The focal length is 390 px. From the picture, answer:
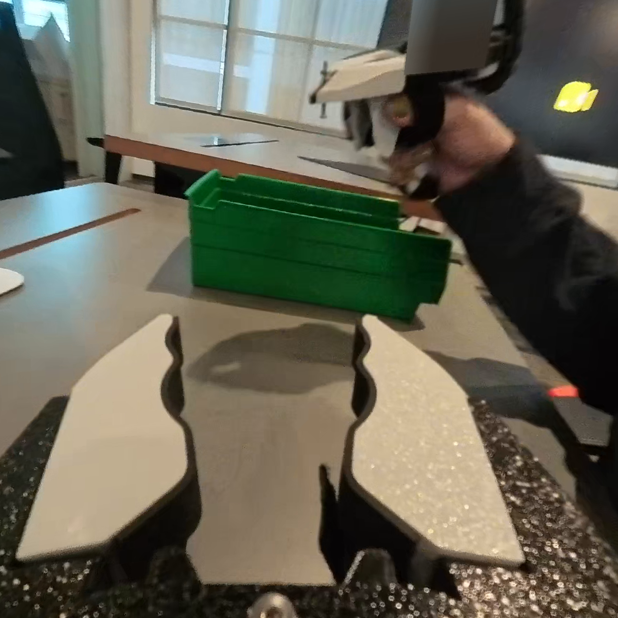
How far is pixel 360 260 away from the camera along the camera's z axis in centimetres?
44.1

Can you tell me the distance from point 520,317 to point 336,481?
226 mm

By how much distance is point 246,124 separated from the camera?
4.04m

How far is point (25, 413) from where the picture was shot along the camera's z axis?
224 mm

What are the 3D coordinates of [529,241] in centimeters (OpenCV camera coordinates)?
(16.9, -5.0, 33.7)

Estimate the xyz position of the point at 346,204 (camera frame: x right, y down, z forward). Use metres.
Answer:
(0.050, -0.153, 0.616)

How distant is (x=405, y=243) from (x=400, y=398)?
1.172ft

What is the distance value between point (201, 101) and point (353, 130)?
4326 millimetres

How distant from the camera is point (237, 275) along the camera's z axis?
0.44m

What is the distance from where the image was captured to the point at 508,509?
0.224ft

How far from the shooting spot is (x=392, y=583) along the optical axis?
56 millimetres

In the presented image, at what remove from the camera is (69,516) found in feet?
0.19

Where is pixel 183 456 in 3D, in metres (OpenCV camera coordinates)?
(-0.025, 0.029, 0.071)

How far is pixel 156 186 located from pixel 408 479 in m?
1.06

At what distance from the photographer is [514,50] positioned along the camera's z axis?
325 millimetres

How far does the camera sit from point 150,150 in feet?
2.67
